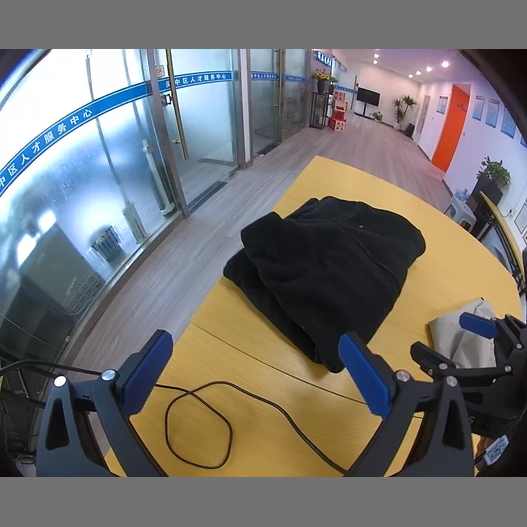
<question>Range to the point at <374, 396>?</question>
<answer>63 millimeters</answer>
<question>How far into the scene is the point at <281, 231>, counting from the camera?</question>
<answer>310 millimeters</answer>
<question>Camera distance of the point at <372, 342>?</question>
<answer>273 millimeters</answer>
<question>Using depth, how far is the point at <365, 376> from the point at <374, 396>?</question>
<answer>12 millimeters</answer>
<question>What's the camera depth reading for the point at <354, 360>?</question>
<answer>88 millimeters</answer>
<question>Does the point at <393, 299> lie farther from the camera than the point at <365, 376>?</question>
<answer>Yep</answer>
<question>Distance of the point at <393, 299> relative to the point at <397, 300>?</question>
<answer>31 millimeters</answer>
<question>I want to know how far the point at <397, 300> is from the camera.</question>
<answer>310 millimeters</answer>
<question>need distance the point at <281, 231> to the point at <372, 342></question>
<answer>234 millimeters</answer>
